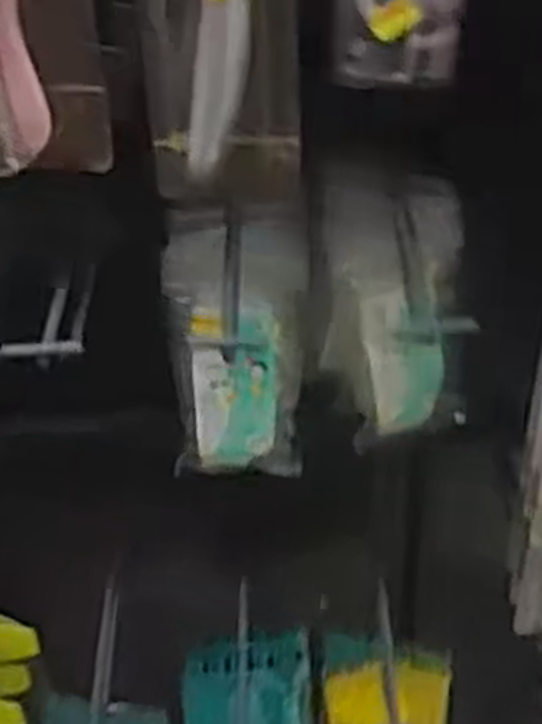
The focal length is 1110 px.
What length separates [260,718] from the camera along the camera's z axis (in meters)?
0.84

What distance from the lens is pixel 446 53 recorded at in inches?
20.00

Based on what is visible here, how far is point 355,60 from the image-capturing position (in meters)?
0.51

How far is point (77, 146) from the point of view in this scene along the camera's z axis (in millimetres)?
514

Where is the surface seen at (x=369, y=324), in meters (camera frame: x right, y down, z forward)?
(0.062, -0.023, 0.689)

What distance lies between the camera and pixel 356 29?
1.635 ft

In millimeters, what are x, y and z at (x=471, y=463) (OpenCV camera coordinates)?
(204, 103, 1128)

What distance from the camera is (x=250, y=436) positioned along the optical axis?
0.70m

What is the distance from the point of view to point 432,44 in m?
0.50

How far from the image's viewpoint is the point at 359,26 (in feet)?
1.63

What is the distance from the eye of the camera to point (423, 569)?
3.847 feet
